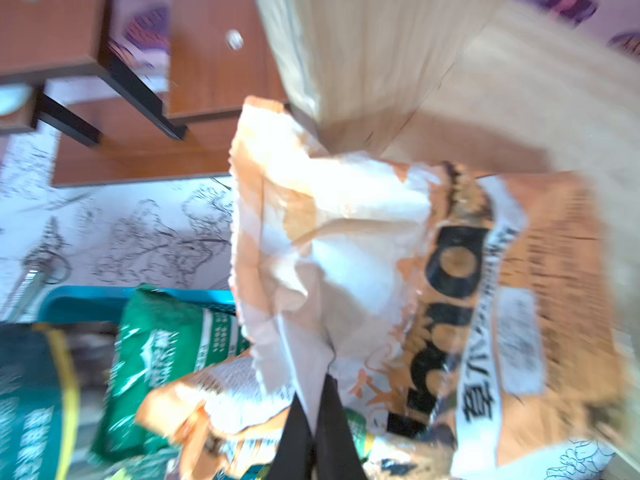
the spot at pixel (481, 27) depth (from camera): 19.1 cm
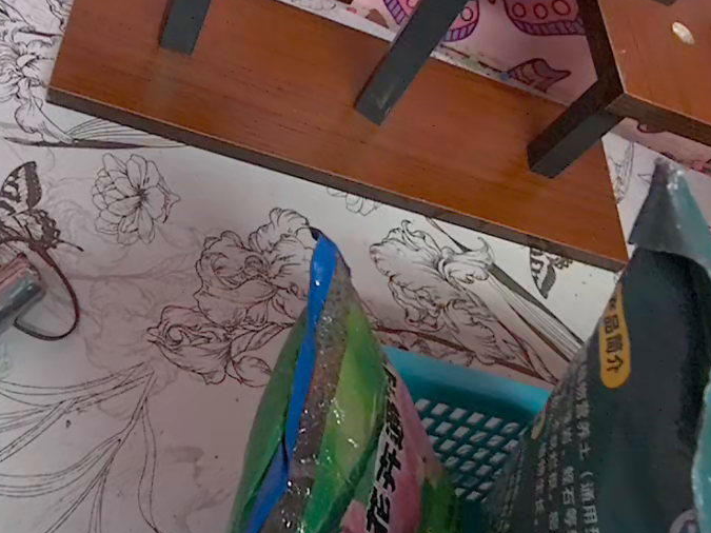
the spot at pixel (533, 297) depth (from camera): 55.4 cm
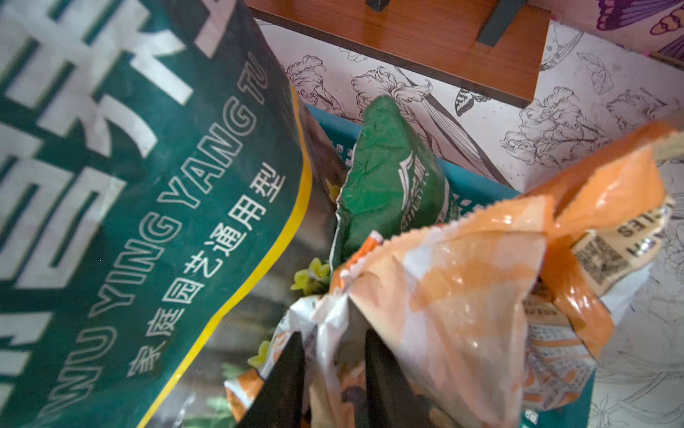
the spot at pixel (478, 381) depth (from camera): 7.1 cm
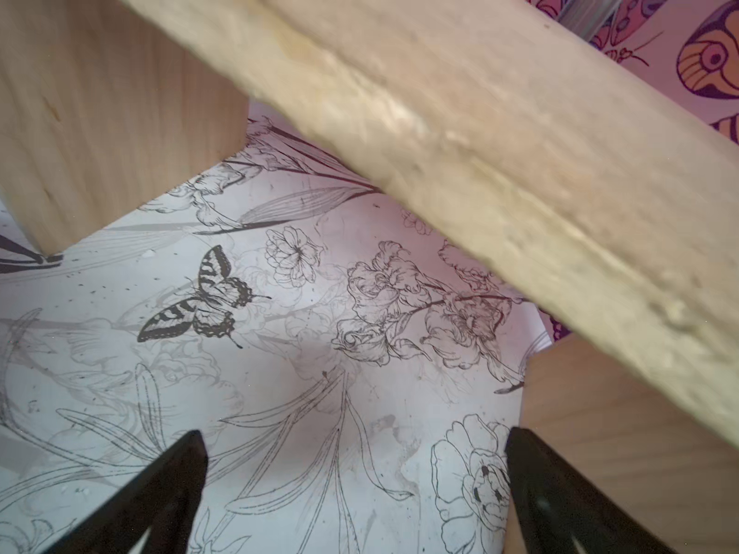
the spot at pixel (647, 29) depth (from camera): 35.7 cm
